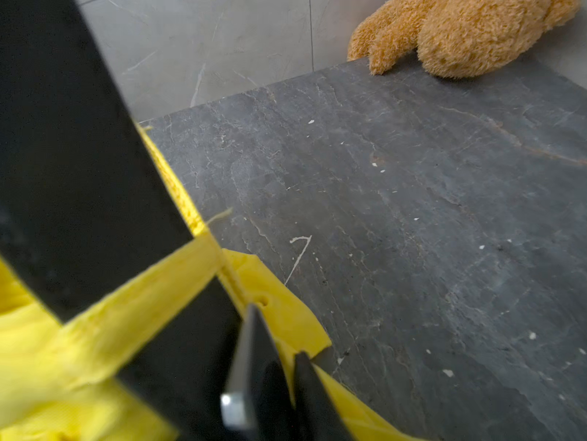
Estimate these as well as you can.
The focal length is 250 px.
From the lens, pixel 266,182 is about 33.4 cm away.
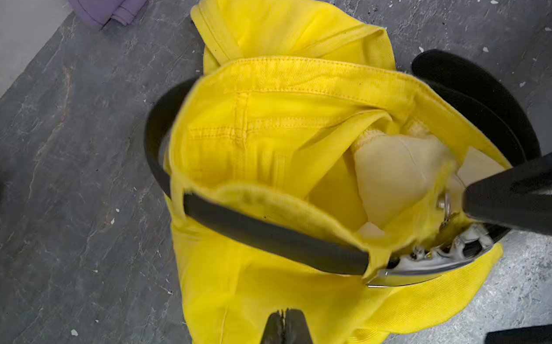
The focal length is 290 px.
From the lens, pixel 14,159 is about 42.6 cm away.
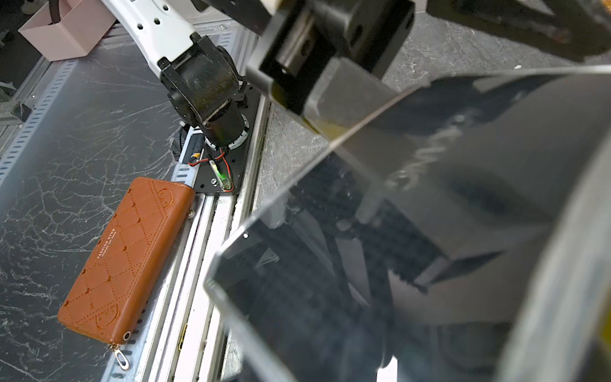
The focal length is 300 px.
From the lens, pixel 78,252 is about 45.4 cm away.
